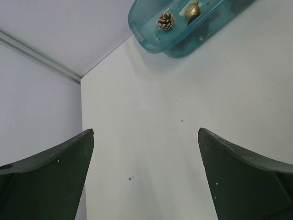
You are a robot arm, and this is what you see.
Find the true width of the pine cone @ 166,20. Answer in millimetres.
I'd estimate 44 millimetres.
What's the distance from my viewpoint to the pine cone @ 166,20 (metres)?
It's 0.462 metres away.
